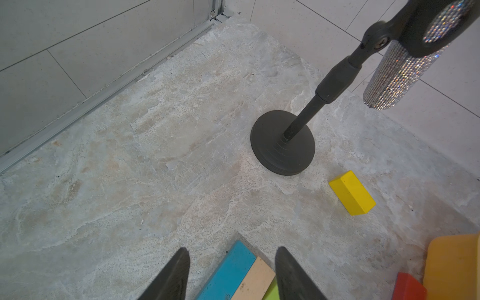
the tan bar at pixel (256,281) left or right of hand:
right
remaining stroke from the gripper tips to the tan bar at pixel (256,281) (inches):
2
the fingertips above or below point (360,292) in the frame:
above
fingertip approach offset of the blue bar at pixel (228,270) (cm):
6
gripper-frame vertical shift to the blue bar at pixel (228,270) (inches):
4 down
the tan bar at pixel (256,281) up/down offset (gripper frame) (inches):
5 down
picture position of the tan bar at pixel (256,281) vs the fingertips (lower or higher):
lower
